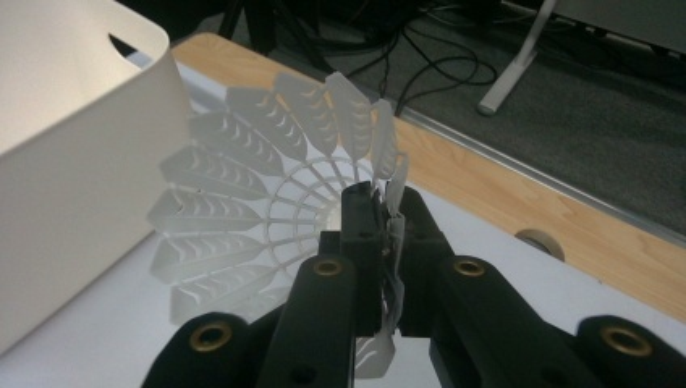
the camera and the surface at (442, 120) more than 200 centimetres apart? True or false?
False
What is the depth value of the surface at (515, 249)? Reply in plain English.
32 centimetres or so.
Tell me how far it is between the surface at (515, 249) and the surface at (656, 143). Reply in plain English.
It's about 140 centimetres.
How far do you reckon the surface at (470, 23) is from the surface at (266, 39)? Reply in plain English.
Straight line: 99 centimetres.
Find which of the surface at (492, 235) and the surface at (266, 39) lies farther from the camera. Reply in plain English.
The surface at (266, 39) is further.
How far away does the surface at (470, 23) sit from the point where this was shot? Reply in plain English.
Maybe 171 centimetres.
